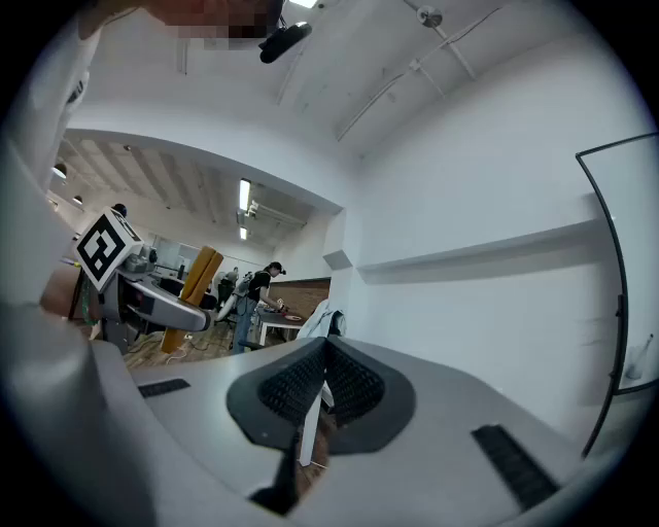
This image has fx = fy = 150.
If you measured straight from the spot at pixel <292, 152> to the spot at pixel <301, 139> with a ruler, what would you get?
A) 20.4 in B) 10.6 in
B) 10.6 in
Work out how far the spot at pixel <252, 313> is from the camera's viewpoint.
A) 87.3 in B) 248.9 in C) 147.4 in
A) 87.3 in
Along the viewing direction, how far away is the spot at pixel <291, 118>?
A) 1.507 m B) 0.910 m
A) 1.507 m
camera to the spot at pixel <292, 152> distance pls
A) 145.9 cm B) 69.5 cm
A) 145.9 cm
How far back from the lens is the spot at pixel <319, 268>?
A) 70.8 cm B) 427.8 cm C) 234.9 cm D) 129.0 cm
C) 234.9 cm
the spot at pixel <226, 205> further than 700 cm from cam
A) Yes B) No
B) No
